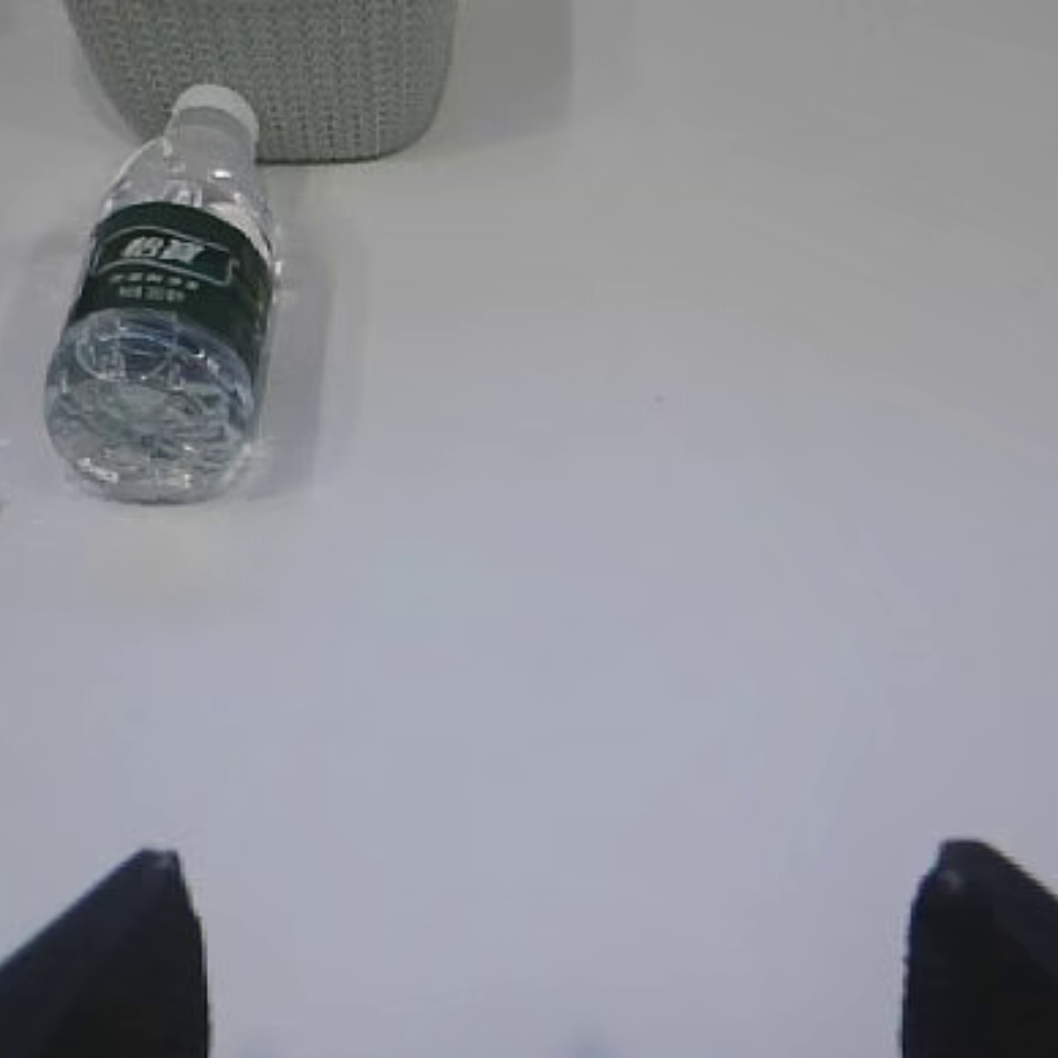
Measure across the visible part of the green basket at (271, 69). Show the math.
Real span ≈ 13.4 cm
Edges: (99, 83), (445, 83)
Span in the image = 445 - 99 = 346 px
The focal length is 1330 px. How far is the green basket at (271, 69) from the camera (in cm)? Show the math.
Depth = focal length · real span / span in the image = 1330 · 13.4 / 346 = 51.5 cm
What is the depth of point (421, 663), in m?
0.40
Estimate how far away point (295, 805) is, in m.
0.37
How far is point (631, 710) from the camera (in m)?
0.39
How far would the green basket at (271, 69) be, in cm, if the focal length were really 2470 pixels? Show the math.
Depth = focal length · real span / span in the image = 2470 · 13.4 / 346 = 95.7 cm
